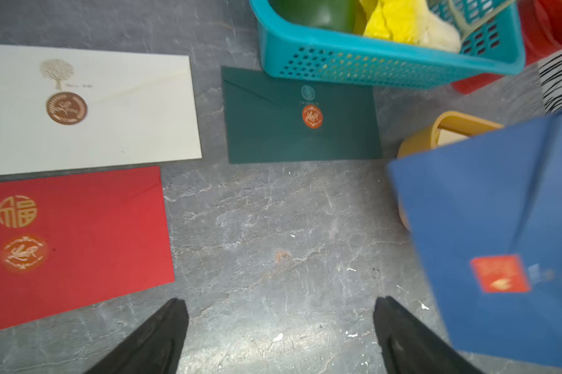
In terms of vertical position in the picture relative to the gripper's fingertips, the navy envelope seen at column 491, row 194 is further up.
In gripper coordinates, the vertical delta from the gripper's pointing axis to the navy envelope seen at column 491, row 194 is 0.7 cm up.
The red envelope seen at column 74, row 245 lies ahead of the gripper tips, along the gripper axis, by 8.3 cm.
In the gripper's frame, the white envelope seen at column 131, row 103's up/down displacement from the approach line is 6.1 cm up.
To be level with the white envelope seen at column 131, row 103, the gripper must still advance 16.5 cm.
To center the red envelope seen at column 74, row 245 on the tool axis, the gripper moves 18.2 cm left and 4.1 cm down.
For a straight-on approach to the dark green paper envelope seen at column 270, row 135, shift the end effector 1.1 cm left and 2.3 cm up.
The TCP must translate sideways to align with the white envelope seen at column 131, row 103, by 15.0 cm left.
